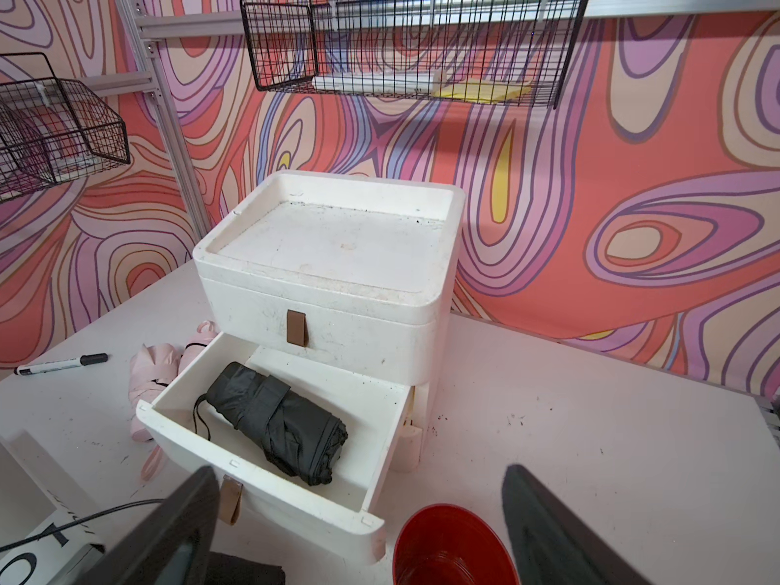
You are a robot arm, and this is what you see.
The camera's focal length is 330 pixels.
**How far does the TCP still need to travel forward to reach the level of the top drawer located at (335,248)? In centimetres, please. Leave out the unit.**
30.7

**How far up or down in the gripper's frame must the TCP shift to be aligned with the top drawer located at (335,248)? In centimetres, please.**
down 4.1

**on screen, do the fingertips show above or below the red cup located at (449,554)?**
above

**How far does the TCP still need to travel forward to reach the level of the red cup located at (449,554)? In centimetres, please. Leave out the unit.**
12.9

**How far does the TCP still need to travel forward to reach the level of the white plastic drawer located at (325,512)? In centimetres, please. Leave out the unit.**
9.5

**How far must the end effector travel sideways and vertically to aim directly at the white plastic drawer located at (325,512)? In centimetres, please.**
left 3.0 / down 16.6

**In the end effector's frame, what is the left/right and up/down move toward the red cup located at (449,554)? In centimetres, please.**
right 8.7 / down 28.3

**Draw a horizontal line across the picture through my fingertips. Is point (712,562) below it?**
yes

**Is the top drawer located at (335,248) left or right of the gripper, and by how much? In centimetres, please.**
left 3.6

